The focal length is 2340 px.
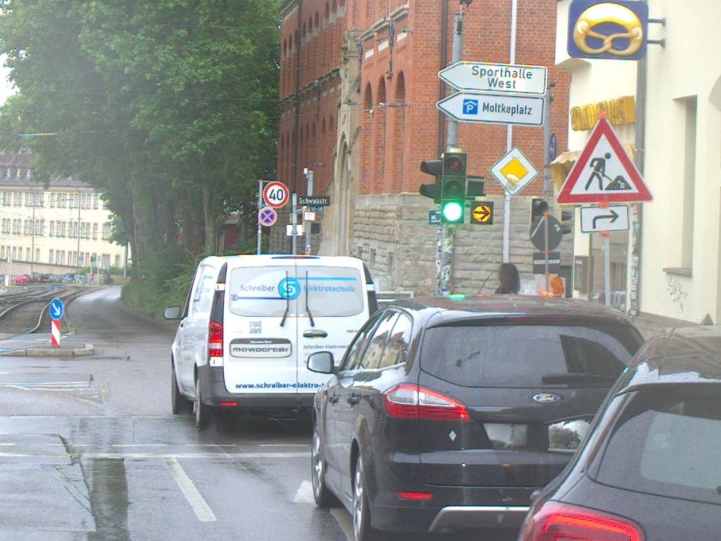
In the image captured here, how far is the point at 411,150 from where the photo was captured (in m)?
56.8

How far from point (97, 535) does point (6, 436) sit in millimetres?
9778

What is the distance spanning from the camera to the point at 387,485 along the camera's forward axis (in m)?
12.2

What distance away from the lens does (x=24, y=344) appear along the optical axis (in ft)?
148

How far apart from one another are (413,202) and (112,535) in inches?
1633

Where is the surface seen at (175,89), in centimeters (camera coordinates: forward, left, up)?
(7982, 629, 615)

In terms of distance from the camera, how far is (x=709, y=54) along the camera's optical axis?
84.8 feet

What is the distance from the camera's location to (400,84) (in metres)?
60.0

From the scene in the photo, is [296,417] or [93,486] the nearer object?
[93,486]

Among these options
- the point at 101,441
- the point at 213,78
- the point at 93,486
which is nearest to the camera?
the point at 93,486

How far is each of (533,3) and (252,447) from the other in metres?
31.6

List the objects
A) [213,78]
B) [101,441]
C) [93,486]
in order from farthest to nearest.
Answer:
[213,78] → [101,441] → [93,486]

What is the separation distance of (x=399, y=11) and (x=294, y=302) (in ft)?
123

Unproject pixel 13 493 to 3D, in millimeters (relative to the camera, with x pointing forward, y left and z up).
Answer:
(17272, 2577, -1642)

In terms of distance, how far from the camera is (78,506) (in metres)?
16.4

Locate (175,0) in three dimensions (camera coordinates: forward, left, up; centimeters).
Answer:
(7639, 602, 875)

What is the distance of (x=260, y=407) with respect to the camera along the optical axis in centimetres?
2315

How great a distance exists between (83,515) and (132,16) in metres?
61.6

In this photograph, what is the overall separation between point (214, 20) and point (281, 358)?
55465 mm

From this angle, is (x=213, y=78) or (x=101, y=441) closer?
(x=101, y=441)

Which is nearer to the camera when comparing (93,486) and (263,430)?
(93,486)

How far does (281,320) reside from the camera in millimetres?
23458

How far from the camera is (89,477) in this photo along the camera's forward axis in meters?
18.9
